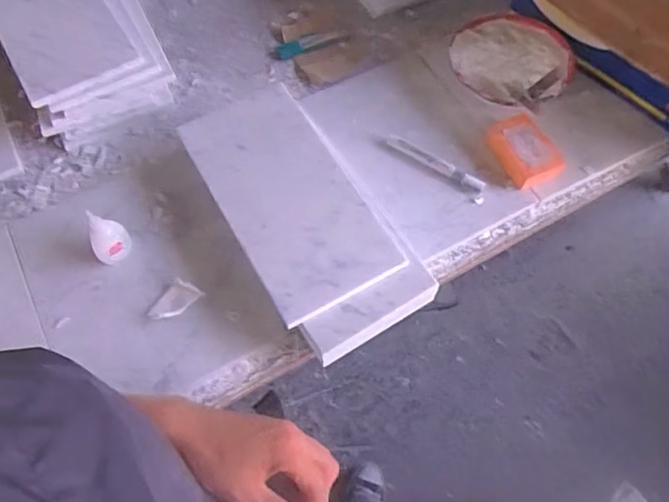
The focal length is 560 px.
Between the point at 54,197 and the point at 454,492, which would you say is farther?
the point at 454,492

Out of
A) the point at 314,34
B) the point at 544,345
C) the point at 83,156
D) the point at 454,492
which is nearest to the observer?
the point at 83,156

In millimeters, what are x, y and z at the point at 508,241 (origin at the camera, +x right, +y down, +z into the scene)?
(224, -12, 719)

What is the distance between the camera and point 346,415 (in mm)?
1377

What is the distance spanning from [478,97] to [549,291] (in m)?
0.938

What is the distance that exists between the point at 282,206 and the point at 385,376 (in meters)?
0.875

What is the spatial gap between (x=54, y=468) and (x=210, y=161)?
0.499 metres

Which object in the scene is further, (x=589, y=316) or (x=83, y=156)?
(x=589, y=316)

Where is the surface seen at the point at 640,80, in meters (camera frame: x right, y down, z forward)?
(0.413, -0.231, 0.755)

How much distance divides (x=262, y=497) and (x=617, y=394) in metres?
1.268

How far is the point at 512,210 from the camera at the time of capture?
0.719 m

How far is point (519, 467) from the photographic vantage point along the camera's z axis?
1.276 metres

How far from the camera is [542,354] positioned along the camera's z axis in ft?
4.780

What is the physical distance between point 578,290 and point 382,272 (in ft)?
3.671

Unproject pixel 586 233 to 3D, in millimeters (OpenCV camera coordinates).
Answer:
(733, -50, 1624)

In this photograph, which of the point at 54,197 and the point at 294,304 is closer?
the point at 294,304

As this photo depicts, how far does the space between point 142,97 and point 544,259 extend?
1203 mm

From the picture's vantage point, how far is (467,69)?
77.6 centimetres

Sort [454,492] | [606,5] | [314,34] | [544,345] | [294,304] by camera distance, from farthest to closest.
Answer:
[544,345], [454,492], [314,34], [606,5], [294,304]

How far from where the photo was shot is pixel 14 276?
69.1 centimetres

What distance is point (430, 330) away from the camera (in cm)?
148.2

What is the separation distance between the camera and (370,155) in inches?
29.82

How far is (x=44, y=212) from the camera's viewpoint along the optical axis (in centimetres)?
73.8
